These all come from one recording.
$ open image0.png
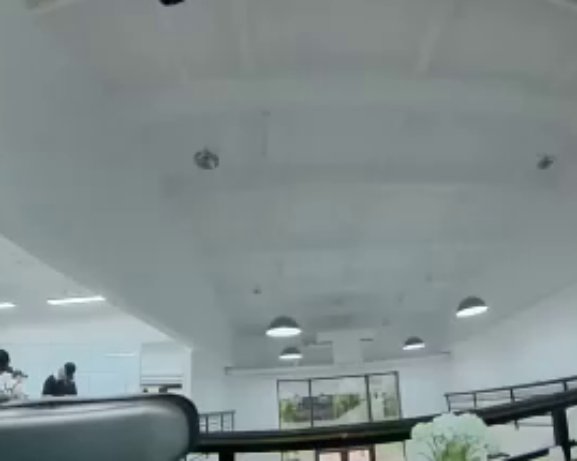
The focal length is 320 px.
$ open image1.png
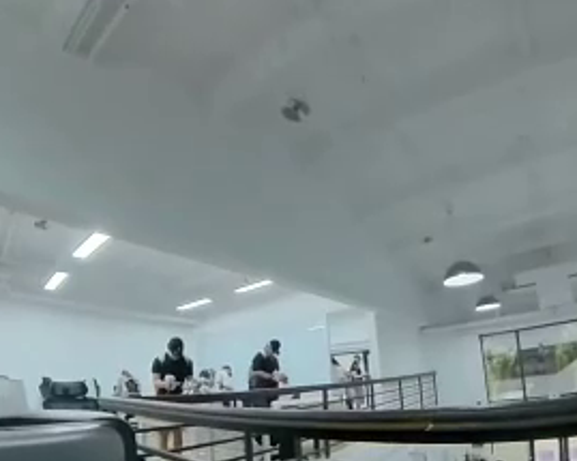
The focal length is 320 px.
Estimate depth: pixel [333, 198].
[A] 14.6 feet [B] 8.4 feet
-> A
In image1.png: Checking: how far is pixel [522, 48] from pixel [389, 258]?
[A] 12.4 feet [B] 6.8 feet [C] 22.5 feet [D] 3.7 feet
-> A
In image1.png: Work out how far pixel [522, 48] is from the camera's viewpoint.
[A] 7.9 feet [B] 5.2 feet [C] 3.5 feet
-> A
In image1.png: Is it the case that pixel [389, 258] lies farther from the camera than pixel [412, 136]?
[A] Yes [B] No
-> A
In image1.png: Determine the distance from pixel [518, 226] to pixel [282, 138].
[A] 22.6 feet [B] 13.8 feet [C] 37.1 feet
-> B
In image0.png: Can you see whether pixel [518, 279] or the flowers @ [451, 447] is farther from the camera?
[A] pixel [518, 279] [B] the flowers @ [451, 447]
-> A
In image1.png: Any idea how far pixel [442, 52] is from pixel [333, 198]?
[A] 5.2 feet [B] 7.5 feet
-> B
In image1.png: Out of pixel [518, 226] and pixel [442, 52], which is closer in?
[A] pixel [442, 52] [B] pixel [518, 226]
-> A
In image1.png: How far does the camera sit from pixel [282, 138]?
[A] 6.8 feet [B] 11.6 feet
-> B
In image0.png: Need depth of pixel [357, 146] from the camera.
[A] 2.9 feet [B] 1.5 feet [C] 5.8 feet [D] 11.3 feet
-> D
